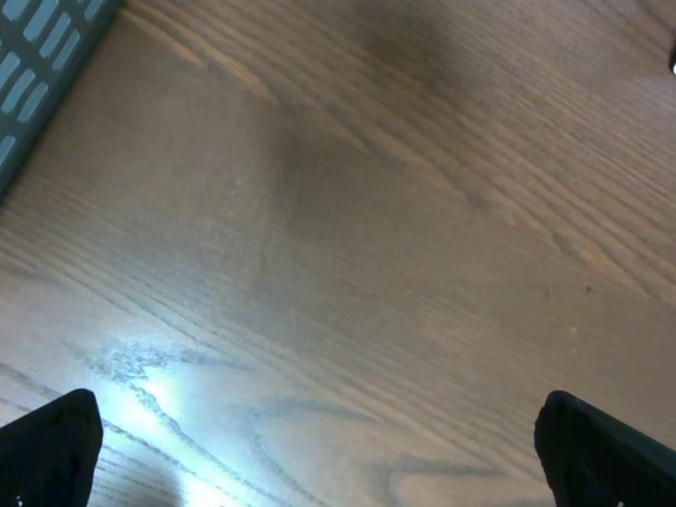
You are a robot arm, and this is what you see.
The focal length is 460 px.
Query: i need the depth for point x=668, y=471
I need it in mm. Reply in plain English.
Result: It's roughly 64 mm from the lens.
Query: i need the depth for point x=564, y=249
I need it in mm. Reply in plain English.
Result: It's roughly 378 mm from the lens.
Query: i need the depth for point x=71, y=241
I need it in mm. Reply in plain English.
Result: It's roughly 306 mm from the lens.
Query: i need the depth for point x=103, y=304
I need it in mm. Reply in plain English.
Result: It's roughly 310 mm from the lens.
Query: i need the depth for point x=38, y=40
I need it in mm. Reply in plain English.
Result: It's roughly 224 mm from the lens.
